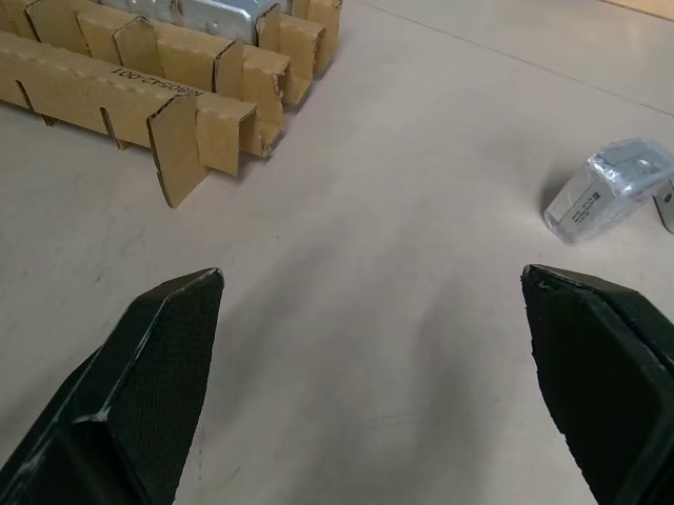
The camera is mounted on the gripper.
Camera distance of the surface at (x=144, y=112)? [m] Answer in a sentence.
The estimated depth of the surface at (x=144, y=112) from the camera is 0.188 meters.
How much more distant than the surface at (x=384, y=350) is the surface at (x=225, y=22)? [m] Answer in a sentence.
The depth gap between the surface at (x=384, y=350) and the farther surface at (x=225, y=22) is 0.055 meters.
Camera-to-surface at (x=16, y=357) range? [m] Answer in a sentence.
Looking through the camera, the surface at (x=16, y=357) is about 0.140 meters away.
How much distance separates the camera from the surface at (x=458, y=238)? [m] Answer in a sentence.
The range from the camera to the surface at (x=458, y=238) is 0.195 meters.
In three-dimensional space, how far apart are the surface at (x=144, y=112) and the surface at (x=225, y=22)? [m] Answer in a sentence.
The surface at (x=144, y=112) and the surface at (x=225, y=22) are 0.066 meters apart.
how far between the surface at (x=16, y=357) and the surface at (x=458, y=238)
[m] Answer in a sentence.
The 3D distance between the surface at (x=16, y=357) and the surface at (x=458, y=238) comes to 0.181 meters.
